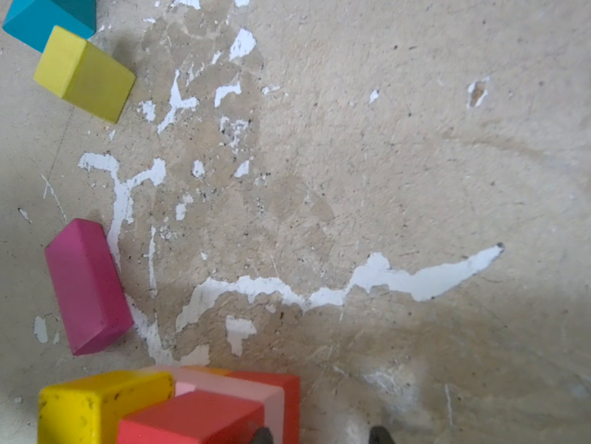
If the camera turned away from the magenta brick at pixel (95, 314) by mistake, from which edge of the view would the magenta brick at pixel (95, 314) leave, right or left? left
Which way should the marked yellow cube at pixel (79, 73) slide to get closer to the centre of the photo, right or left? right
